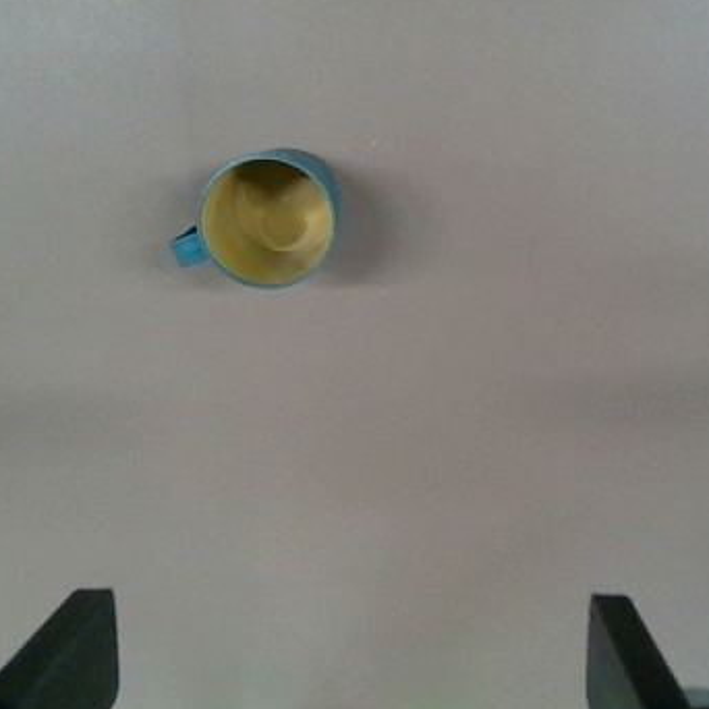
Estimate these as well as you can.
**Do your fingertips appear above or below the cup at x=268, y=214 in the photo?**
below

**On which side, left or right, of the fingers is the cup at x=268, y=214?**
left

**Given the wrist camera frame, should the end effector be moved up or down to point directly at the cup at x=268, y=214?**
up

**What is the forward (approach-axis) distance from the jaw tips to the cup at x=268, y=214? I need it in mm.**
426

